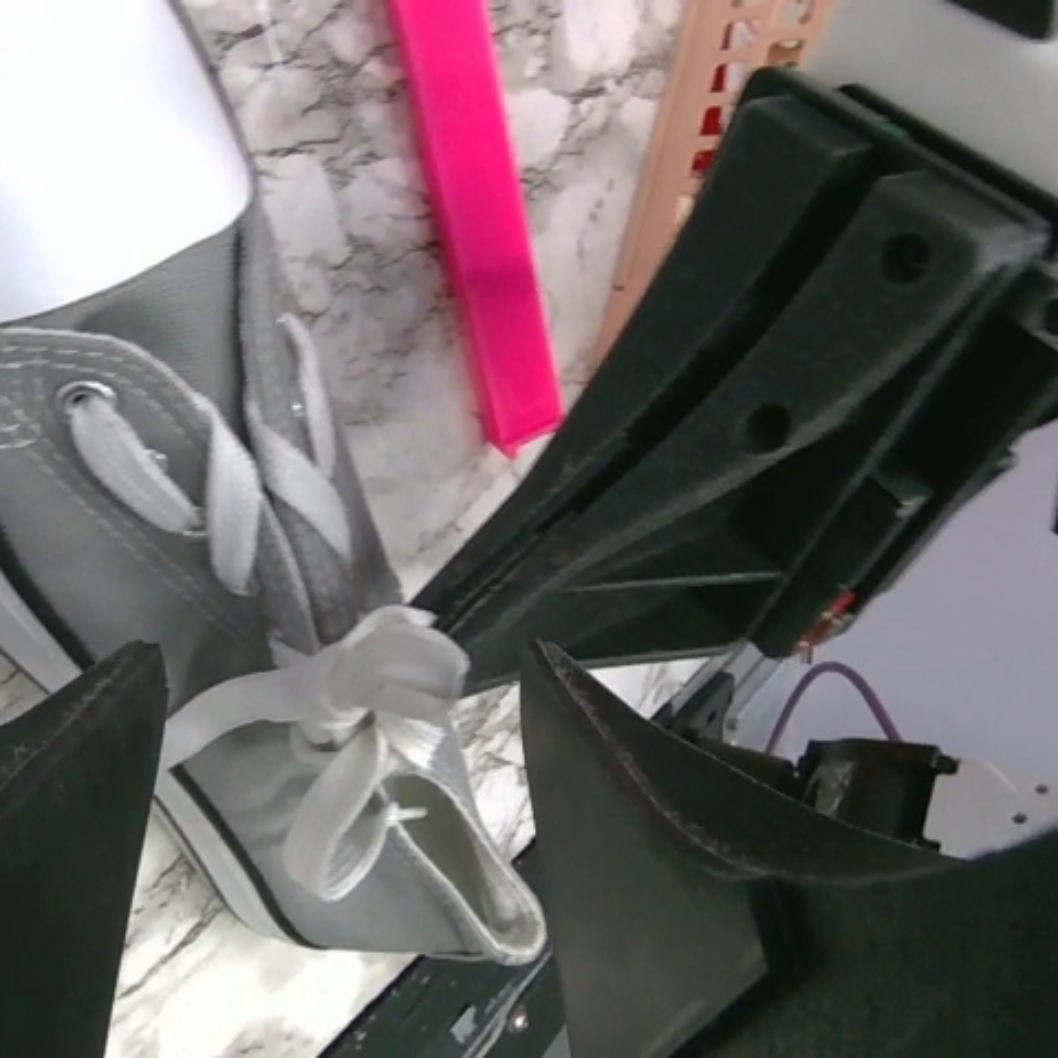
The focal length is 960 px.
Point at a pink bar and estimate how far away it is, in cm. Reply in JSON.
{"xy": [463, 144], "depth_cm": 27.4}
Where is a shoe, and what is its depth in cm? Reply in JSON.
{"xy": [62, 362], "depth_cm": 14.7}
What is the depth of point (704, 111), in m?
0.407
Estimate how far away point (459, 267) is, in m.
0.291
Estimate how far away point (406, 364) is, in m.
0.290
